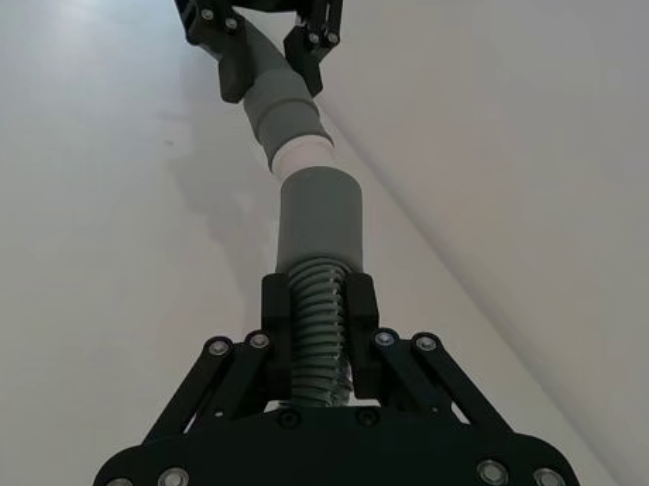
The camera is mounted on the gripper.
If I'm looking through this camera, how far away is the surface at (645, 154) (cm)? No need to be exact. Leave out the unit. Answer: 38
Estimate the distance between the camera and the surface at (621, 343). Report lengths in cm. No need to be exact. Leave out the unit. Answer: 40
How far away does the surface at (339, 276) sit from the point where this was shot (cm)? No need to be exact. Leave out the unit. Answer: 17
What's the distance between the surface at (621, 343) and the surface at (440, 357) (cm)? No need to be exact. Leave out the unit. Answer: 30
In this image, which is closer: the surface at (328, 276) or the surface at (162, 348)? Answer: surface at (328, 276)
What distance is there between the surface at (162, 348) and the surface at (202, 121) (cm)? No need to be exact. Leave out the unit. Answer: 25
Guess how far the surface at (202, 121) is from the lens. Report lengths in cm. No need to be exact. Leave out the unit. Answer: 49
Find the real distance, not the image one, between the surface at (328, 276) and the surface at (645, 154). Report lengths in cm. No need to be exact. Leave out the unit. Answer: 30
